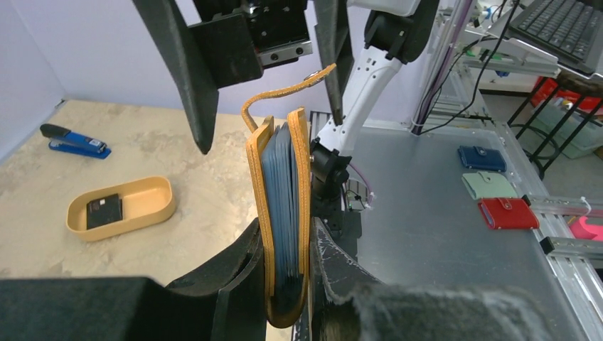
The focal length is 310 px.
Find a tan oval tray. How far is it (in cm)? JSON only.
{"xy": [145, 193], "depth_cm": 66.3}
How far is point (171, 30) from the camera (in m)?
0.183
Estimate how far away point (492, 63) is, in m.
1.012
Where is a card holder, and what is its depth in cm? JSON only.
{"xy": [488, 185], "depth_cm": 73.4}
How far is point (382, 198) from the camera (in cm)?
70.5
